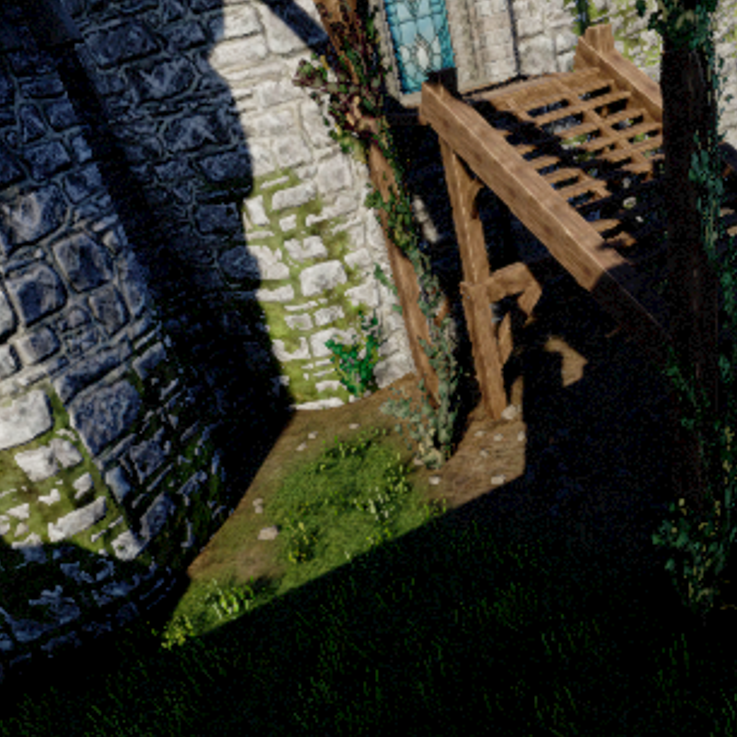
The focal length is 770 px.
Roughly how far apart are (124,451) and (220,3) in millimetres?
7580

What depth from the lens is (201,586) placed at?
11.8 meters

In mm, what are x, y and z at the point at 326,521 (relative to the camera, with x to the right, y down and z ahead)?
(-675, 2591, 12598)

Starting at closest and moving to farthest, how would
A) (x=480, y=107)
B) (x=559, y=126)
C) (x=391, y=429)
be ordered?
(x=480, y=107)
(x=391, y=429)
(x=559, y=126)

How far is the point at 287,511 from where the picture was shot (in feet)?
43.3

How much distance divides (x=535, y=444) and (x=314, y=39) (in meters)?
7.96

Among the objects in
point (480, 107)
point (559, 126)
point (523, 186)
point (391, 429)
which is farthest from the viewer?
point (559, 126)

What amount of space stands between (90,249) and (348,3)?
4687mm

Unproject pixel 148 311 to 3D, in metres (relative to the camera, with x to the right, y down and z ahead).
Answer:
(-3.26, -0.71, 12.38)

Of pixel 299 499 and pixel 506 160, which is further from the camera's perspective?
pixel 299 499

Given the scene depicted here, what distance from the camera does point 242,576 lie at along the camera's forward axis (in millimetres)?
11725

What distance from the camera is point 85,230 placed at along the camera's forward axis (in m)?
11.4

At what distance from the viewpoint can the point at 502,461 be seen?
42.3ft

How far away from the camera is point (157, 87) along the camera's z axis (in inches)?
593

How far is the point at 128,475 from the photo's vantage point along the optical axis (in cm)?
1146

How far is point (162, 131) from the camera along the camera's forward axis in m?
15.3

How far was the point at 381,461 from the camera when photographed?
14.0 m

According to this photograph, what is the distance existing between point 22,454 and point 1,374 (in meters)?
1.04

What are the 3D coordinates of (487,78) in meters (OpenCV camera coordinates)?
(2.39, -5.40, 16.01)

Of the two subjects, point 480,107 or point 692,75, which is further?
point 480,107

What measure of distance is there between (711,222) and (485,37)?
10.5 meters

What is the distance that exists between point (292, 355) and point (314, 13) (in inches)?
237

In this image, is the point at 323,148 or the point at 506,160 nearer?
the point at 506,160
